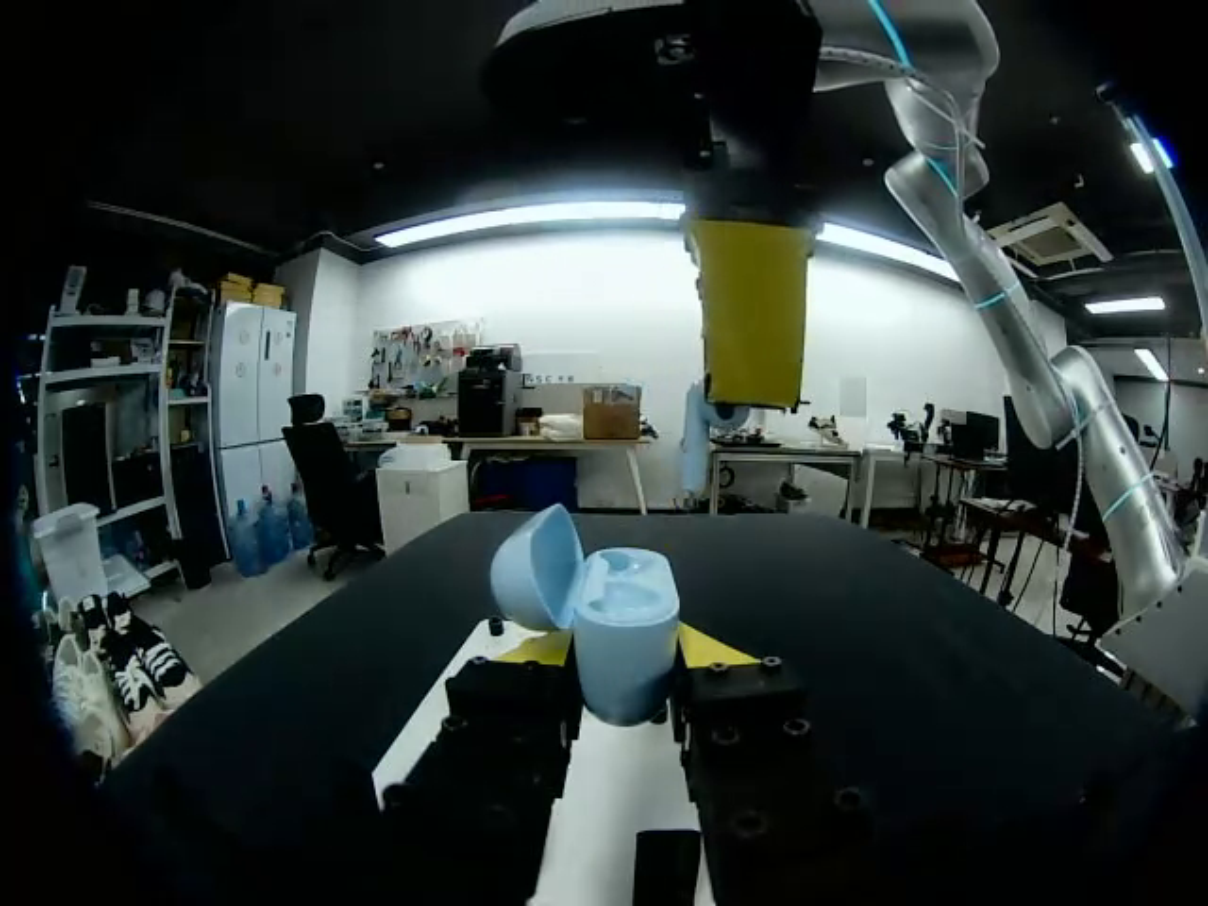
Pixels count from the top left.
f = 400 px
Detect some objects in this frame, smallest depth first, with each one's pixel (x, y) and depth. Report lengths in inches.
1. black office chair: [342, 503]; 75.4 in
2. white cabinet: [410, 503]; 77.5 in
3. blue water jug: [301, 529]; 84.3 in
4. cardboard box: [610, 412]; 96.4 in
5. black coffee machine: [491, 380]; 99.3 in

